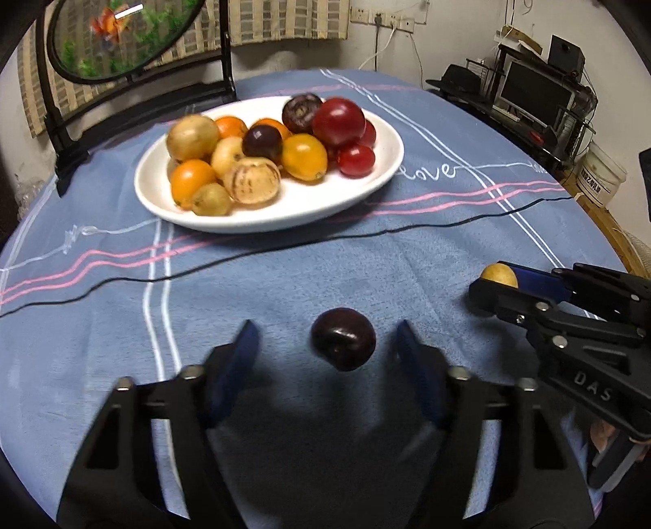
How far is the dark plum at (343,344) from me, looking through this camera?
approximately 10.9 centimeters

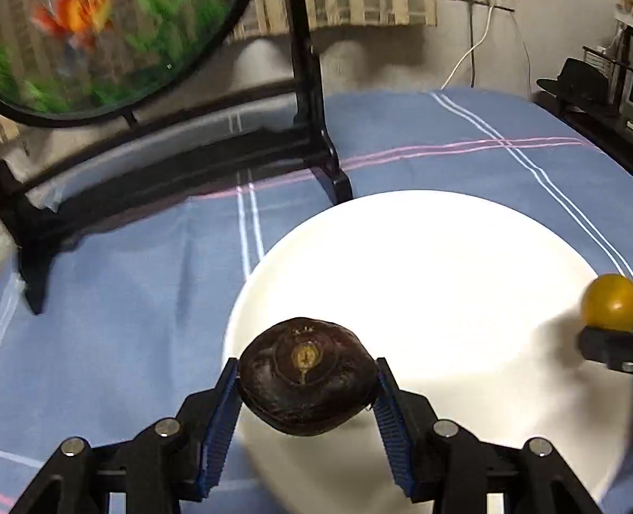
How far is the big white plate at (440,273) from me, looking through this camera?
approximately 22.6 centimeters

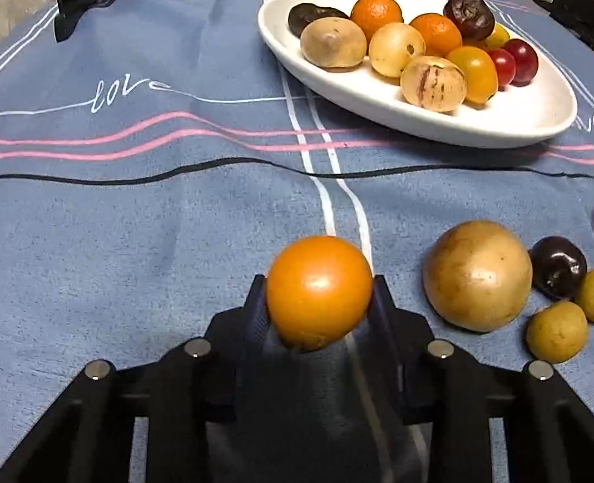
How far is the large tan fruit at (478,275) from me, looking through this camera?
approximately 10.8 centimeters

